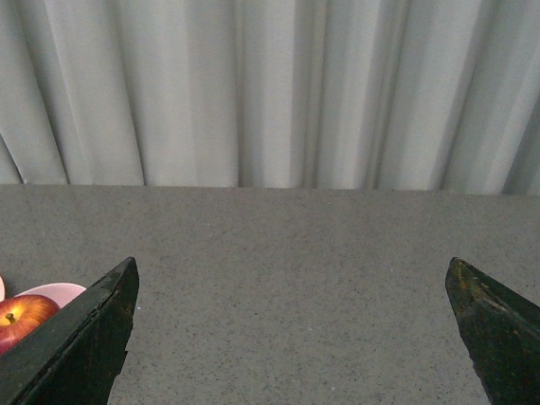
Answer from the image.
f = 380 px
lateral move to align with the apple @ 11,319 (cm): left by 22
wrist-cam vertical offset from the gripper axis to the apple @ 11,319 (cm): down by 20
TCP advance needed to reach the apple @ 11,319 (cm): 15
